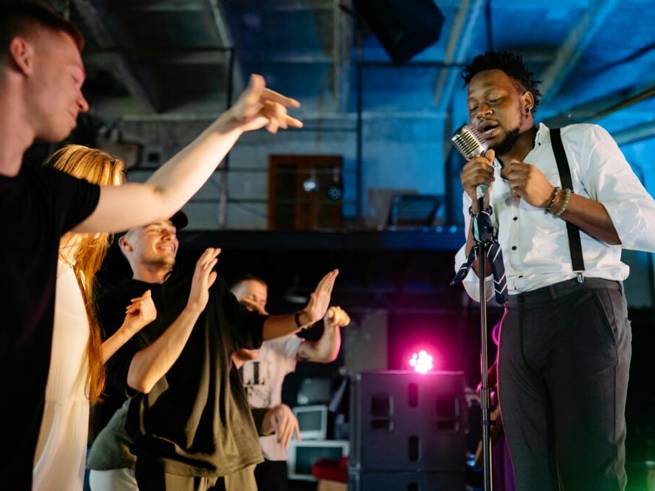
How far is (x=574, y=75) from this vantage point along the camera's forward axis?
9.72 metres

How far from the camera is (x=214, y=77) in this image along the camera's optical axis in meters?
10.6

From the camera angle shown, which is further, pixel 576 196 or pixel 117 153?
pixel 117 153

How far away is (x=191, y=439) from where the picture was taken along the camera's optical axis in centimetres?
206

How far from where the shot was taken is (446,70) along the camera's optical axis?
10021mm

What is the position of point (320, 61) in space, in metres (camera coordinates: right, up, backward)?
(-0.11, 2.93, -9.77)

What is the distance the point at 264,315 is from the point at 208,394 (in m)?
0.46

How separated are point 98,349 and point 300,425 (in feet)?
22.1

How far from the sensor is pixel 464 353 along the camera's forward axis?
9178mm

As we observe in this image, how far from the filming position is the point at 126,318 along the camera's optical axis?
2006 mm

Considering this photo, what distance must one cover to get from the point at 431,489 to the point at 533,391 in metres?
2.59

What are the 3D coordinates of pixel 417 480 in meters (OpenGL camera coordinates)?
(0.60, -1.58, -4.11)

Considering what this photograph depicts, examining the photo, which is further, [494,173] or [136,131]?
[136,131]

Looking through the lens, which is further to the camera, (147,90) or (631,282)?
(147,90)

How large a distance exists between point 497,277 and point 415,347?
7844 millimetres

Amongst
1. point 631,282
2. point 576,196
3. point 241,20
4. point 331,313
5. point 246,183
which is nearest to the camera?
point 576,196

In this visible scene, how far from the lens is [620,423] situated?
64.6 inches

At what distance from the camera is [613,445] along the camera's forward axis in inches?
63.6

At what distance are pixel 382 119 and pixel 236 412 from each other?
32.3 ft

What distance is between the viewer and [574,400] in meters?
1.67

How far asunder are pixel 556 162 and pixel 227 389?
135cm

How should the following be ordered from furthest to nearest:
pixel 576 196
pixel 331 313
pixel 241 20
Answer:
pixel 241 20 → pixel 331 313 → pixel 576 196

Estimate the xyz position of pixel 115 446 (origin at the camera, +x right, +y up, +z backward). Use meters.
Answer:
(-0.83, -0.79, -2.39)
